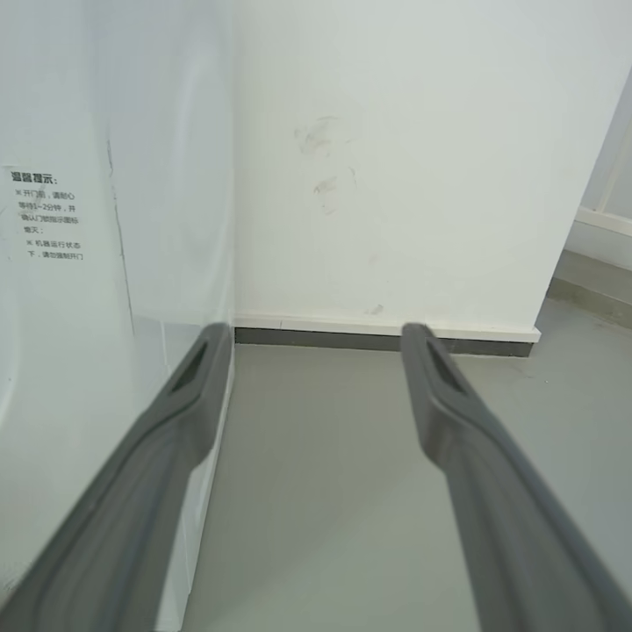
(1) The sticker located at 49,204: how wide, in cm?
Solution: About 3.5 centimeters across.
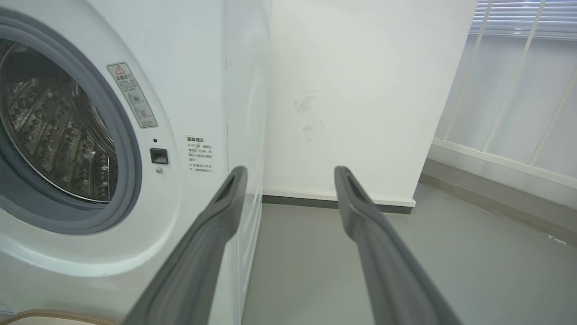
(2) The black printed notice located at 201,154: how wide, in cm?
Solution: About 3.4 centimeters across.
